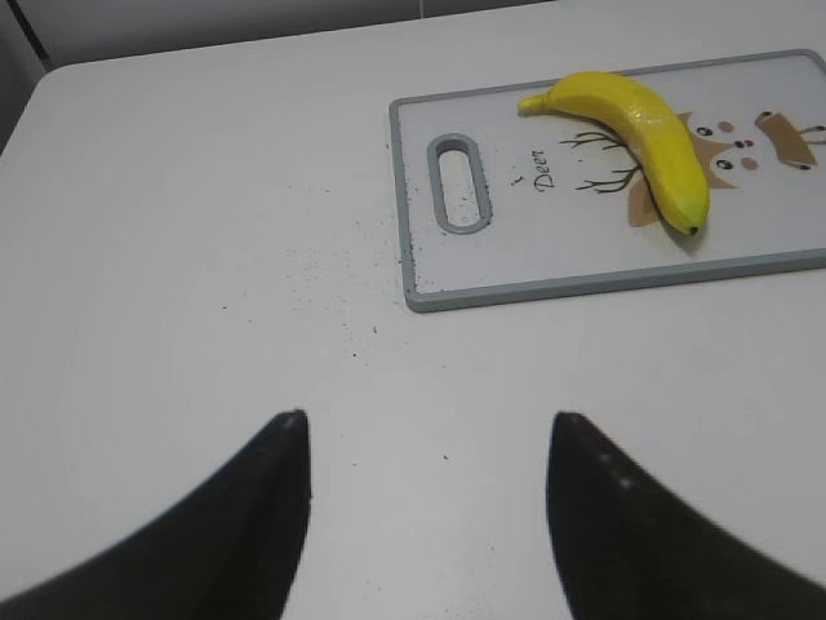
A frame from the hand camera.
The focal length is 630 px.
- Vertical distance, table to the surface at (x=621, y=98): 1.3 inches
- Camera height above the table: 13.2 inches
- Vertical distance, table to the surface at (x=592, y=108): 0.8 inches
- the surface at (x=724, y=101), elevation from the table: 0.0 inches
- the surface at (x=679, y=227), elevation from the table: 0.7 inches
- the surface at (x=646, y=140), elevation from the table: 1.2 inches
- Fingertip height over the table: 8.7 inches
